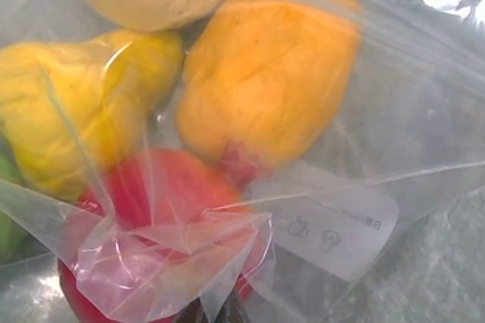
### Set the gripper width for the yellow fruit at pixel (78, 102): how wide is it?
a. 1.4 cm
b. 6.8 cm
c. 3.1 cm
b

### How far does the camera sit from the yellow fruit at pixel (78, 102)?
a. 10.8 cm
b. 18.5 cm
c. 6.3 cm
b

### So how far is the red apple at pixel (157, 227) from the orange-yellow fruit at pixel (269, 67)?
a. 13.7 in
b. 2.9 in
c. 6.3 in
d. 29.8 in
b

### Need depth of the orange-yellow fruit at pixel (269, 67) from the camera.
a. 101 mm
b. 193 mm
b

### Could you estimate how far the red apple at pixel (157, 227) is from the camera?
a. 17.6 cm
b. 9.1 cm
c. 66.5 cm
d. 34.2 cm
a

